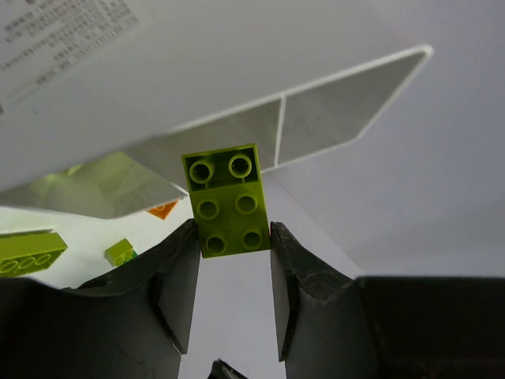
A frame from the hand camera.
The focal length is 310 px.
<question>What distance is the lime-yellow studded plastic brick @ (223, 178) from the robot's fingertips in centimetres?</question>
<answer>roughly 2.6 cm</answer>
